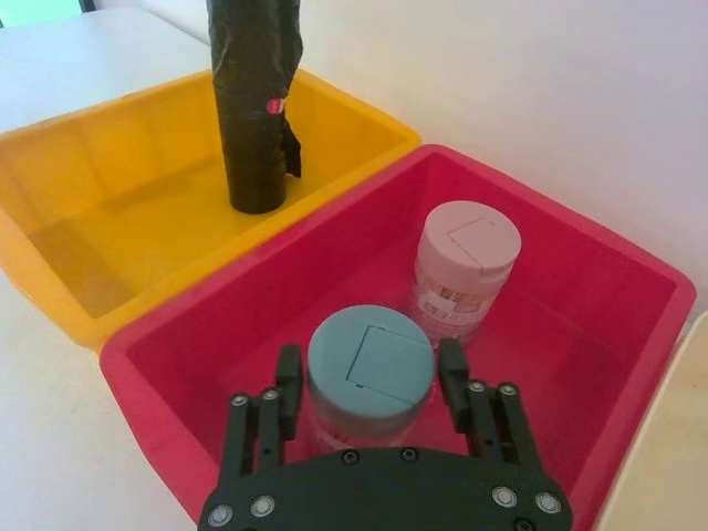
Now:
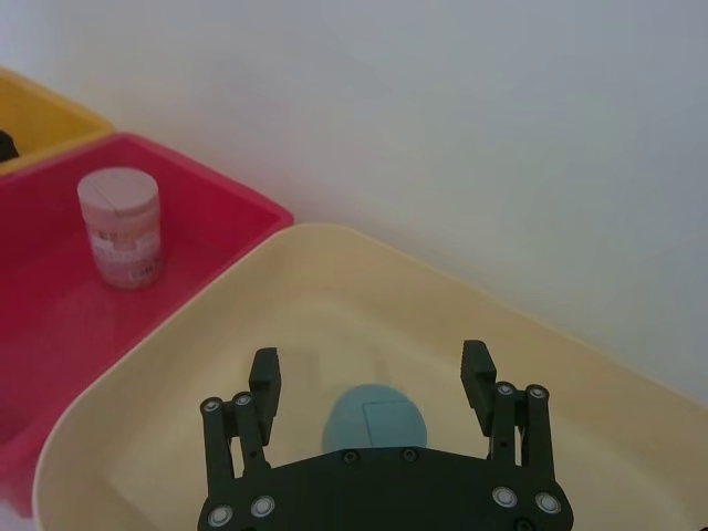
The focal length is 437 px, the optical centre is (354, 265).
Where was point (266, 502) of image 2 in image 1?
on the gripper
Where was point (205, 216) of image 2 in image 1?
[530, 258]
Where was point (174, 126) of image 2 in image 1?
[464, 130]
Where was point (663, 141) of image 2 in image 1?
out of view
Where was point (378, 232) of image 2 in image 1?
out of view
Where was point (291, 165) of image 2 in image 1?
[639, 192]
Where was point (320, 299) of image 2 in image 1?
[692, 394]
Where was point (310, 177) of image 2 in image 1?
[667, 211]
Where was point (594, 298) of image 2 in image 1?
out of view
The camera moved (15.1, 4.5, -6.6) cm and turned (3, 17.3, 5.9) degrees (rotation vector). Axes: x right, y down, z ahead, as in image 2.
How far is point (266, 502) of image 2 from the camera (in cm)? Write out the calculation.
In image 1: it moves with the camera, so can't triangulate
Estimated depth ≈ 10.1 cm
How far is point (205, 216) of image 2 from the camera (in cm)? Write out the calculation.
In image 1: (530, 258)
Lens distortion: small
Without the rotation = (530, 258) rotated by (-3, -17.3, -5.9) degrees = (389, 270)
Shift in x = 389 − 205 = 184 px
Pixels from centre = 389 − 354 = 35 px
Depth = (focal length × move right − pixels from centre × move ahead) / shift = (437 × 15.1 − 35 × (-6.6)) / 184 = (6598.7 − (-231)) / 184 = 6829.7 / 184 = 37.1 cm
